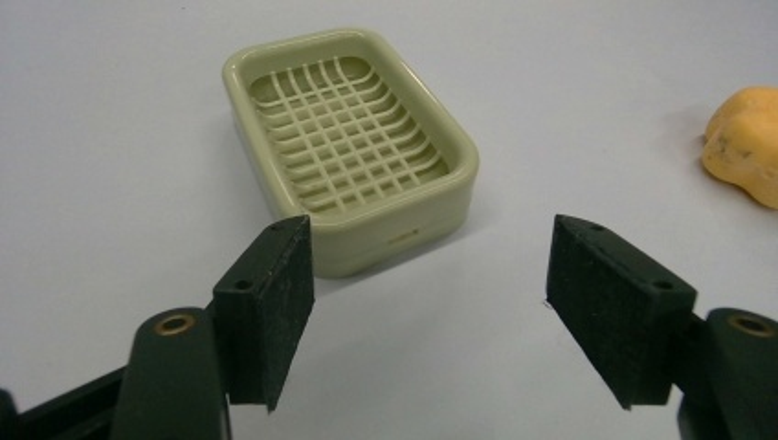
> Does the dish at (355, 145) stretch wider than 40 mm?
Yes.
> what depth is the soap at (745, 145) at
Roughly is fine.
Approximately 184 mm.
